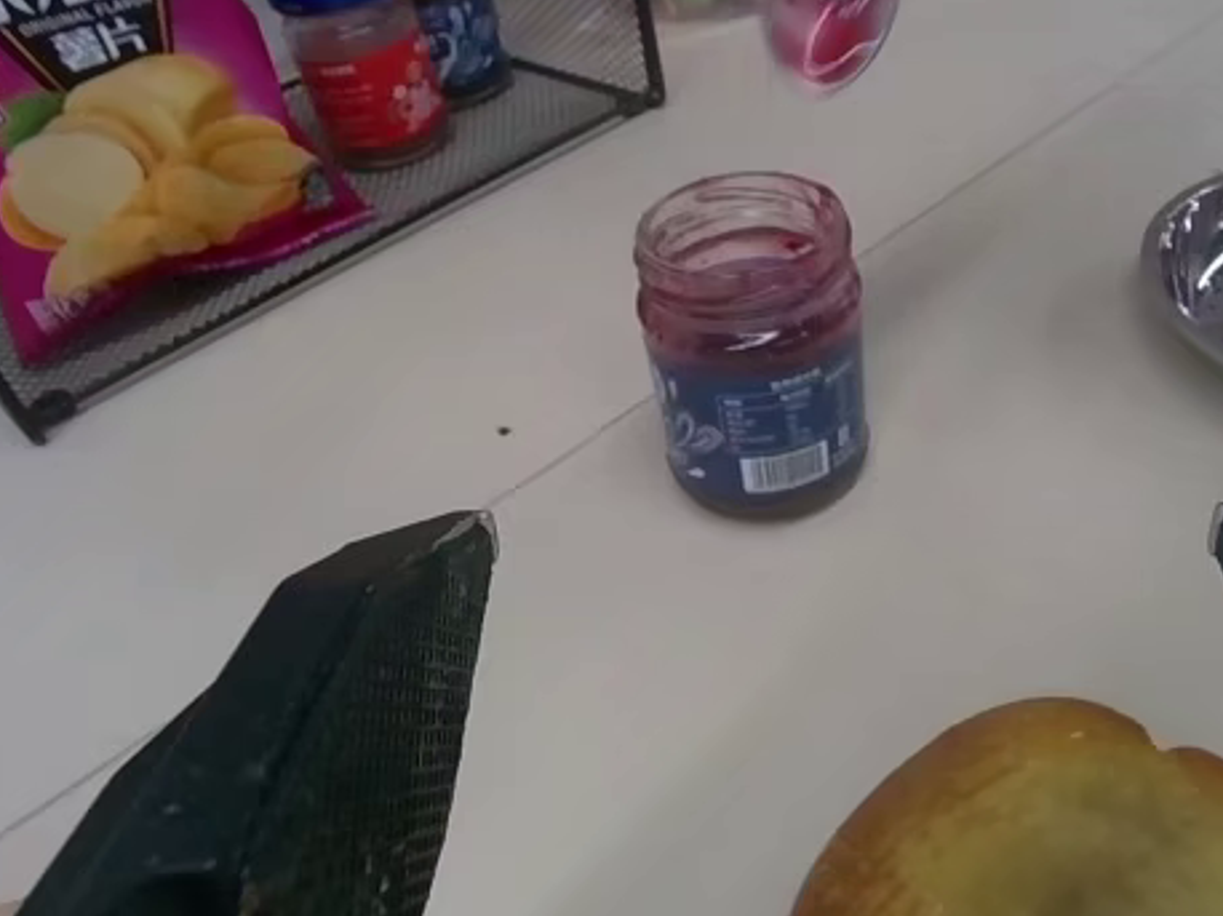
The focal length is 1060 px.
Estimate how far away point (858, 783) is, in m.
0.23
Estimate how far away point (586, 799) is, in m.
0.24
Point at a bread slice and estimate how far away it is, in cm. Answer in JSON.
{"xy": [1058, 901], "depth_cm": 18.9}
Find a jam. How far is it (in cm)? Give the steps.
Location: (746, 260)
Opposite edges: (743, 174), (761, 515)
Size in the image = √((761 - 743)² + (515 - 174)²) = 341 px
Actual size ≈ 9.0 cm
Distance = focal length × actual size / size in the image = 1060 × 9.0 / 341 = 28.0 cm
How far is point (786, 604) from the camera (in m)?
0.27
